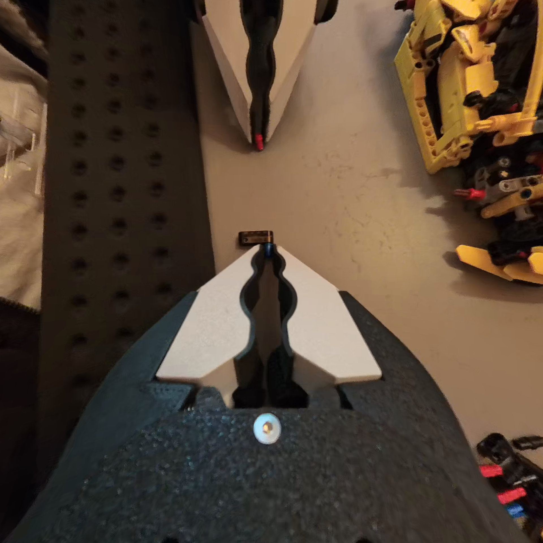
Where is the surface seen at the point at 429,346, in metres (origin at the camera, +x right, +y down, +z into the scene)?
(0.099, 0.047, 0.142)

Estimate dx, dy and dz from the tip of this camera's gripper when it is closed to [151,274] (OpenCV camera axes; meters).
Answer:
(-0.069, 0.017, -0.021)

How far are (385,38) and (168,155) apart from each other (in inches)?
7.85

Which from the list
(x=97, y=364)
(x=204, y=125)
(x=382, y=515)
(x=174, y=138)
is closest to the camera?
(x=382, y=515)

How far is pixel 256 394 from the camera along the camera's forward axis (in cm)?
13.7

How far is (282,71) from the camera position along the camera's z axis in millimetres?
136

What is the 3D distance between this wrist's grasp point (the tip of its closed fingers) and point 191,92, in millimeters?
132

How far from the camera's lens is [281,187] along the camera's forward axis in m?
0.16

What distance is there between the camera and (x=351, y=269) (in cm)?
15.2

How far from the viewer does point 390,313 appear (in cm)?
14.7

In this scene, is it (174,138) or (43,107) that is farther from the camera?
(43,107)

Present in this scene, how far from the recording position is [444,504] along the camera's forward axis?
0.04 metres

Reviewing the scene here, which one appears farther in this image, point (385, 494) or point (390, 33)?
point (390, 33)

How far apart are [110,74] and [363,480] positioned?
9.57 inches

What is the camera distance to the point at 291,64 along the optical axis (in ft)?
0.44

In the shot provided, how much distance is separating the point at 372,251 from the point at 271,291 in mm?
74

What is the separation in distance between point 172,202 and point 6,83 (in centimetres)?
15.2

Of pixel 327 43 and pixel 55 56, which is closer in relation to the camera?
pixel 55 56

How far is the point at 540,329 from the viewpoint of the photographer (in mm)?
143

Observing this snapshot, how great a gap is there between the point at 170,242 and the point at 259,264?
0.06 meters

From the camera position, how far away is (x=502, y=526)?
1.59 inches

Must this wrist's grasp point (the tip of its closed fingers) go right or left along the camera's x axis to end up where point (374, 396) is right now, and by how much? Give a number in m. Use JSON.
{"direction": "right", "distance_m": 0.027}

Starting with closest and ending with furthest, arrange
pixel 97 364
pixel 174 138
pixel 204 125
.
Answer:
pixel 97 364 → pixel 174 138 → pixel 204 125

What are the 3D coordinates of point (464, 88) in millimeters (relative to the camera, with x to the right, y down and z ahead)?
(113, -107, 134)

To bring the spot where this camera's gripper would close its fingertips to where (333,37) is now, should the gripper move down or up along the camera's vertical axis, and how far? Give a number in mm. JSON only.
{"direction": "up", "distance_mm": 175}

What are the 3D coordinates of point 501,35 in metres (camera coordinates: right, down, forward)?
(0.135, -0.138, 0.133)

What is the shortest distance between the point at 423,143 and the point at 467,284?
10.2 cm
